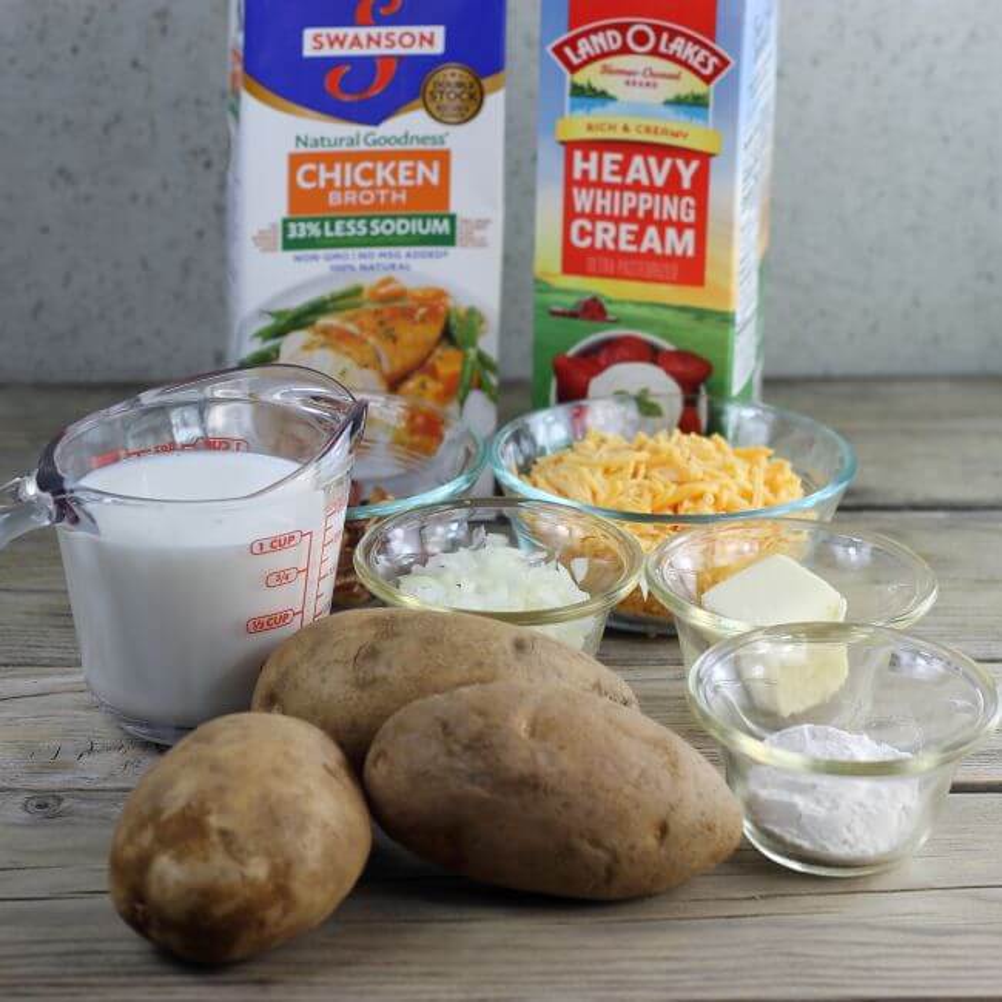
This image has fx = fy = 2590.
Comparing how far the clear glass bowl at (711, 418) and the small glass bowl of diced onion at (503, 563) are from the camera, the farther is the clear glass bowl.
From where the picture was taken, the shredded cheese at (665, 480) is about 83.7 cm away.
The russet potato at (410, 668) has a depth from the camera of 69.3 cm.
